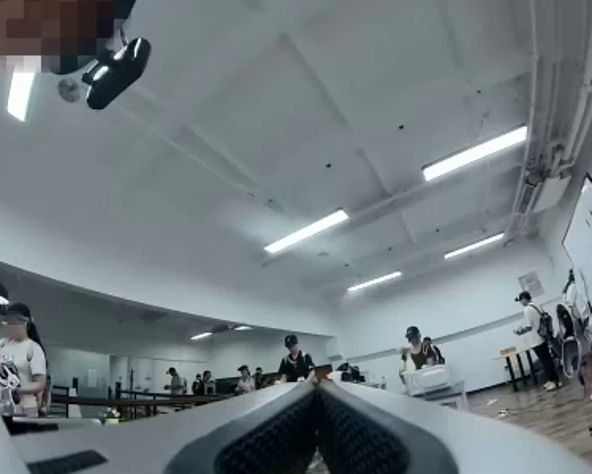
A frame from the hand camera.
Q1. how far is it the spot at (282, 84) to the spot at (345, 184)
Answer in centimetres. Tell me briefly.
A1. The estimated distance from the spot at (345, 184) to the spot at (282, 84) is 177.1 centimetres.

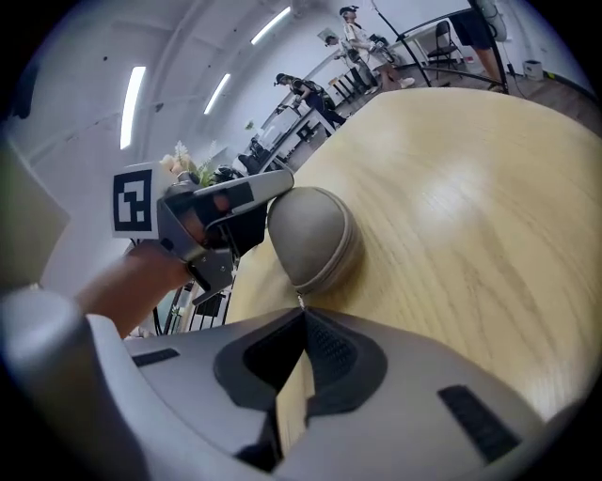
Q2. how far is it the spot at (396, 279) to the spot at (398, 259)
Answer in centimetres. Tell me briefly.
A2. The estimated distance from the spot at (398, 259) to the spot at (396, 279) is 1.5 centimetres.

